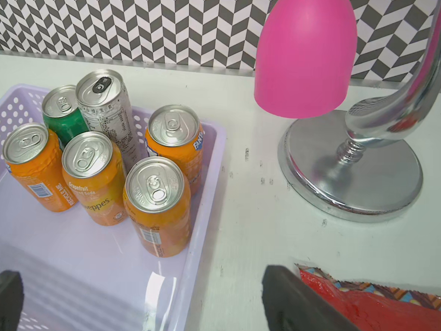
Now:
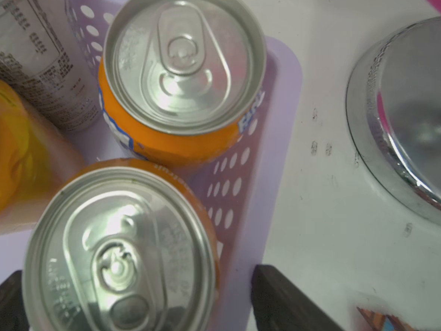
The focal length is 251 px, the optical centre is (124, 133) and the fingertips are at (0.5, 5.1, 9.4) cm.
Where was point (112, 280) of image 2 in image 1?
[153, 186]
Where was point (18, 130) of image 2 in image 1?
[118, 154]
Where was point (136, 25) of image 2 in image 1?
[158, 118]
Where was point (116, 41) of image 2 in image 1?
[151, 123]
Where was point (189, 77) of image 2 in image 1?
[175, 131]
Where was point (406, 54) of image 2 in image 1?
[301, 130]
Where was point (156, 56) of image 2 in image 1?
[164, 126]
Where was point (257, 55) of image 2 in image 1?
[197, 124]
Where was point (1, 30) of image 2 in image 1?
[115, 121]
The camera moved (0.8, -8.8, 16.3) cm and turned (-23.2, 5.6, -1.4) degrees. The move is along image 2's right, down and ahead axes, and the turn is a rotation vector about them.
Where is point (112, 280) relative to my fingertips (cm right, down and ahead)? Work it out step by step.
Same point in image 1: (153, 186)
Lens distortion: small
With the camera's turn undone = (153, 186) rotated by (23.2, -5.6, 1.4) degrees = (128, 83)
Disparity in y = 83 - 280 = -197 px
Pixels from centre = 83 - 133 = -50 px
Depth = (focal length * move down - pixels from centre * move ahead) / disparity = (251 * (-8.8) - (-50) * 16.3) / (-197) = (-2208.8 - (-815)) / (-197) = -1393.8 / (-197) = 7.1 cm
Right of the camera ~ -0.3 cm
Down from the camera ~ 3.9 cm
Offset = (right, down, depth) - fingertips = (-0.3, 3.9, 7.1) - (0.5, 5.1, 9.4) = (-0.8, -1.2, -2.3) cm
Would closing now pinch that exact spot? no
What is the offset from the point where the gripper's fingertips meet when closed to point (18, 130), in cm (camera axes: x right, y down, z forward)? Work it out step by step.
Same point in image 1: (118, 154)
Lens distortion: small
With the camera's turn undone = (118, 154) rotated by (23.2, -5.6, 1.4) degrees = (93, 49)
Disparity in y = 49 - 130 = -81 px
Pixels from centre = 49 - 133 = -84 px
Depth = (focal length * move down - pixels from centre * move ahead) / disparity = (251 * (-8.8) - (-84) * 16.3) / (-81) = (-2208.8 - (-1369.2)) / (-81) = -839.6 / (-81) = 10.4 cm
Right of the camera = (x - centre x) * depth / focal length = (18 - 124) * 10.4 / 251 = -4.4 cm
Down from the camera = (y - centre y) * depth / focal length = (130 - 133) * 10.4 / 251 = -0.1 cm
Offset = (right, down, depth) - fingertips = (-4.4, -0.1, 10.4) - (0.5, 5.1, 9.4) = (-4.9, -5.2, 1.0) cm
Would closing now pinch that exact spot? no
